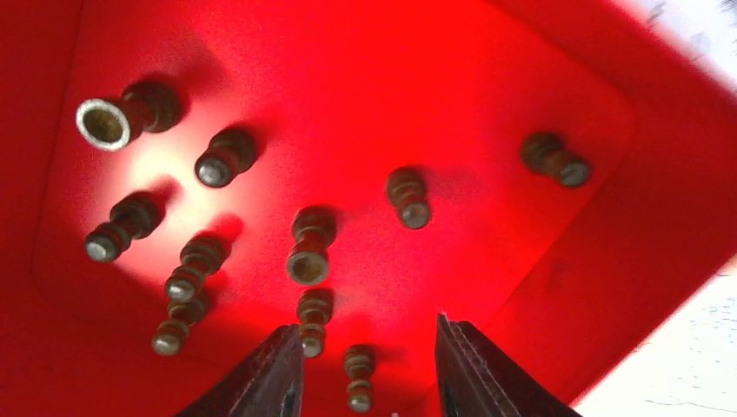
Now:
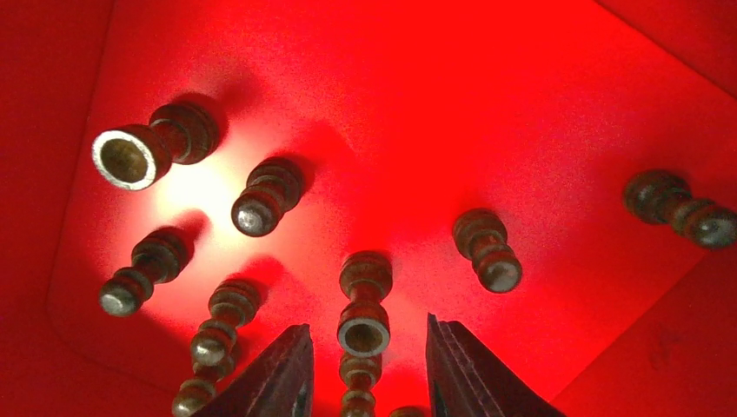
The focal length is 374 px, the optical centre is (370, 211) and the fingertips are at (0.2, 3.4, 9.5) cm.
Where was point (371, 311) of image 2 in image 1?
[313, 247]
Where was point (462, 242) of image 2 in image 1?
[390, 193]
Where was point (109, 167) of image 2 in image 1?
[90, 130]
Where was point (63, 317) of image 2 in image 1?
[46, 274]
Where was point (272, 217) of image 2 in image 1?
[229, 172]
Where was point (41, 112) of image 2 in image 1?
[27, 86]
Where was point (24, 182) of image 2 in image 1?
[13, 146]
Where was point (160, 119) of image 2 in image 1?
[131, 93]
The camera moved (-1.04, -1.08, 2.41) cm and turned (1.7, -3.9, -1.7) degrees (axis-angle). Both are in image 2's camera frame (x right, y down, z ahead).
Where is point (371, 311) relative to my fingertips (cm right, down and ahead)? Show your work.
Match in image 1: (313, 247)
Lens distortion: small
Corrected for the turn = (313, 247) rotated by (-1.7, 3.9, 1.7) degrees = (337, 257)
Shift in y = 257 - 311 = -54 px
Pixels from centre = 257 - 211 = 46 px
Depth = (focal length × move down - pixels from centre × move ahead) / shift = (374 × (-1.08) - 46 × 2.41) / (-54) = (-403.92 - 110.86) / (-54) = -514.78 / (-54) = 9.5 cm
Right of the camera = (x - centre x) × depth / focal length = (371 - 370) × 9.5 / 374 = 0.0 cm
Down from the camera = (y - centre y) × depth / focal length = (311 - 211) × 9.5 / 374 = 2.5 cm
From the fingertips = (right, down, depth) - fingertips = (0.0, 2.5, 9.5) - (0.2, 3.4, 9.5) = (-0.2, -0.9, 0.0) cm
Would the fingertips close on that exact spot? yes
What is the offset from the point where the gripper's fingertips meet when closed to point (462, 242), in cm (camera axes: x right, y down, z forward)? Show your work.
Match in image 1: (390, 193)
Lens distortion: small
Corrected for the turn = (390, 193) rotated by (-1.7, 3.9, 1.7) degrees = (416, 205)
Shift in x = 416 - 462 = -46 px
Pixels from centre = 416 - 370 = 46 px
Depth = (focal length × move right - pixels from centre × move ahead) / shift = (374 × (-1.04) - 46 × 2.41) / (-46) = (-388.96 - 110.86) / (-46) = -499.82 / (-46) = 10.9 cm
Right of the camera = (x - centre x) × depth / focal length = (462 - 370) × 10.9 / 374 = 2.7 cm
Down from the camera = (y - centre y) × depth / focal length = (242 - 211) × 10.9 / 374 = 0.9 cm
From the fingertips = (right, down, depth) - fingertips = (2.7, 0.9, 10.9) - (0.2, 3.4, 9.5) = (2.5, -2.5, 1.4) cm
Would the fingertips close on that exact spot? no
